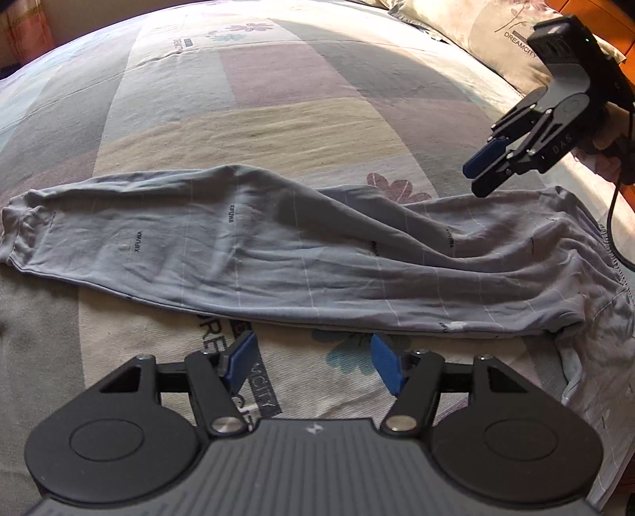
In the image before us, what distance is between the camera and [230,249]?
8.67 inches

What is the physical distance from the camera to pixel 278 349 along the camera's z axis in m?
0.191

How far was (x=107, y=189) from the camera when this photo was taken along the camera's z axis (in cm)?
21.9

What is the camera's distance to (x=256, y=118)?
11.92 inches

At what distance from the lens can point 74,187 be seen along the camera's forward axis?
0.701 ft

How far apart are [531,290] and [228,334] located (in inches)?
11.02

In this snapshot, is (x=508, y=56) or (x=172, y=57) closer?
(x=172, y=57)

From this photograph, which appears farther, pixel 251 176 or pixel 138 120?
pixel 138 120

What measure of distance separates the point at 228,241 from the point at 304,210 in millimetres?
66

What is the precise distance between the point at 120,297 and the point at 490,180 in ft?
1.024

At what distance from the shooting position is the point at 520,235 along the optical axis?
0.898 feet

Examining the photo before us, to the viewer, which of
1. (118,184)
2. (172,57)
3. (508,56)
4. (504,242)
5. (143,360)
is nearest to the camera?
(143,360)

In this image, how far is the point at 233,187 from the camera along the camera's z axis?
24.4 centimetres

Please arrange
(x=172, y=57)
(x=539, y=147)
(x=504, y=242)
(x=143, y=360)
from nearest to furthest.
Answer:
(x=143, y=360) < (x=539, y=147) < (x=504, y=242) < (x=172, y=57)

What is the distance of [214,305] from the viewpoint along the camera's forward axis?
0.632ft

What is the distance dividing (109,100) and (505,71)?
91.3 centimetres

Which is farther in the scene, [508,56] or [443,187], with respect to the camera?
[508,56]

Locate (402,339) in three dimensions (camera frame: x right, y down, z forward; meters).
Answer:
(0.063, 0.052, 0.203)

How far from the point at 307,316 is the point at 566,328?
9.98 inches

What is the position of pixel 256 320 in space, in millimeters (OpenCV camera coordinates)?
(-39, 35, 195)

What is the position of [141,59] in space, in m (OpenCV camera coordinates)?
(-0.326, -0.392, 0.380)

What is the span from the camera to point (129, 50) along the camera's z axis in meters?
0.416

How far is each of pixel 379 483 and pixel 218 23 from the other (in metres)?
0.830
